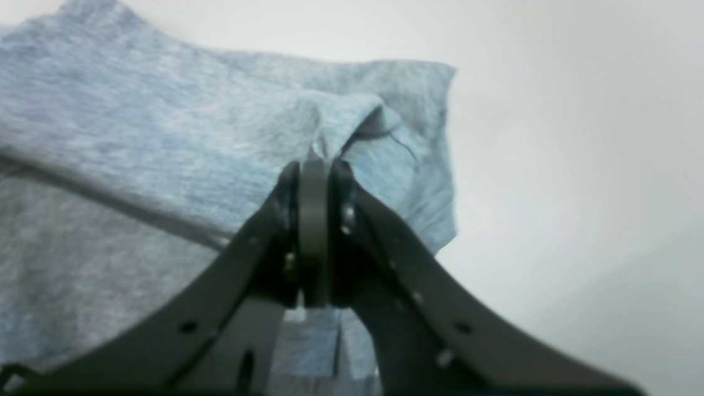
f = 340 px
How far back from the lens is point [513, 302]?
214 mm.
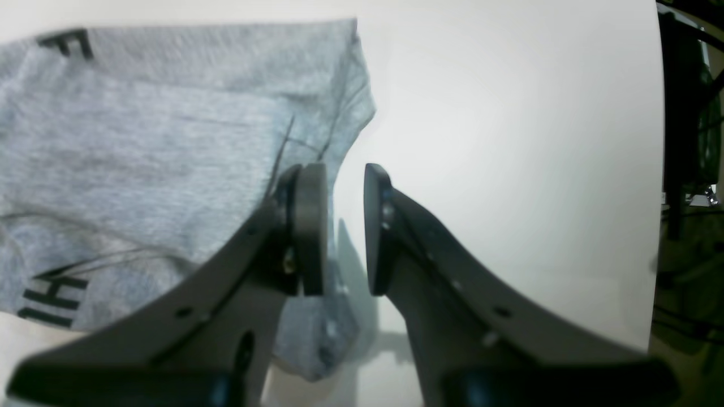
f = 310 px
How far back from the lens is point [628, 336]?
284 mm.
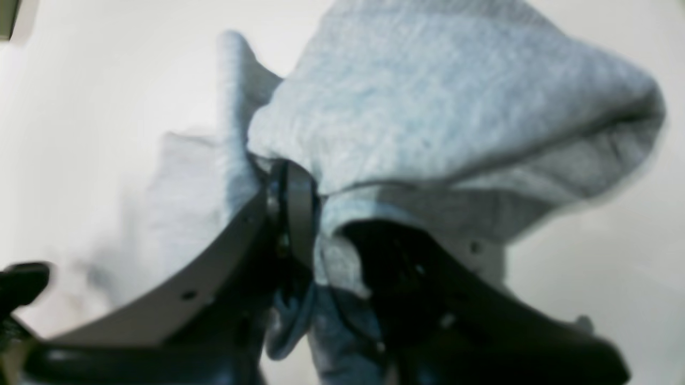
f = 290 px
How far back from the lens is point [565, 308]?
164 mm.
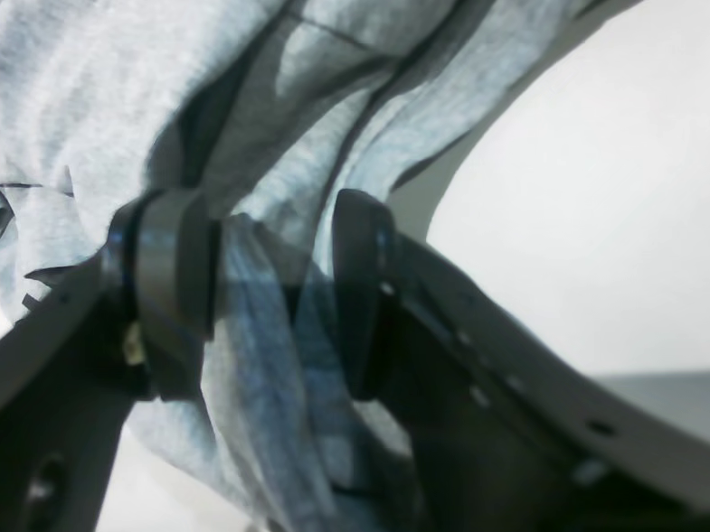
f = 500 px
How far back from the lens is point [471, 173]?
138 mm.
